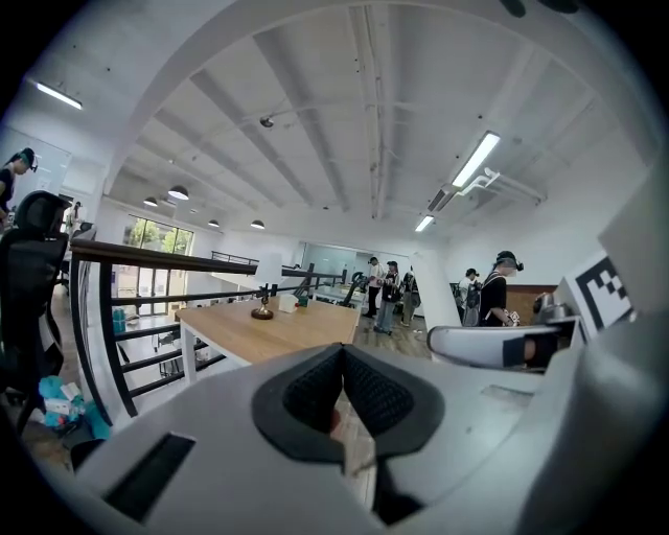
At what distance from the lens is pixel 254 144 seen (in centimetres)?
277.4

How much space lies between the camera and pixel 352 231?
5.54 metres

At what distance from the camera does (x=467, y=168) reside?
1.65 metres

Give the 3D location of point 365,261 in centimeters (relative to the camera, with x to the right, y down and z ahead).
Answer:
(101.0, -18.6, 547.2)

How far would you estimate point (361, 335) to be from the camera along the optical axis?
279.4 cm

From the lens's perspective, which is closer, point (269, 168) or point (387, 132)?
point (387, 132)

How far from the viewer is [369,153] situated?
263.1 centimetres

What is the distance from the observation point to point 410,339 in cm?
298.4

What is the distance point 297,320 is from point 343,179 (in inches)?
163.92

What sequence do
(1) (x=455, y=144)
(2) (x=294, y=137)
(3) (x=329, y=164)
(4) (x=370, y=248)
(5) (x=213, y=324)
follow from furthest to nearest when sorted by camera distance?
1. (4) (x=370, y=248)
2. (3) (x=329, y=164)
3. (2) (x=294, y=137)
4. (1) (x=455, y=144)
5. (5) (x=213, y=324)

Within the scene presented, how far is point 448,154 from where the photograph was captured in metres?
2.08

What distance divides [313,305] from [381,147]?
284.4 centimetres

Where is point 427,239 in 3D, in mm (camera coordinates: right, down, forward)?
(3235, -977, 5165)

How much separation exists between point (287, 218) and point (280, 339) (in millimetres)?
5844

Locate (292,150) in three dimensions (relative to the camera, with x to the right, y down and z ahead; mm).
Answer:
(-1058, -2779, 3205)

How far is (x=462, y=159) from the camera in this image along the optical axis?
203.7 centimetres

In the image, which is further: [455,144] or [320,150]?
[320,150]

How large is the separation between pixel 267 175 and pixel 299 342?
5.09 metres

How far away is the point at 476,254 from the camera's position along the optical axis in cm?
351.4

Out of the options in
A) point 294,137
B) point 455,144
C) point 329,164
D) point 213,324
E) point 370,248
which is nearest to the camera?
point 213,324

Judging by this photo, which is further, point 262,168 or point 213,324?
point 262,168

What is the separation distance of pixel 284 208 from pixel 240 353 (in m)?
6.24

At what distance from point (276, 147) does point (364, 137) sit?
6.945 feet
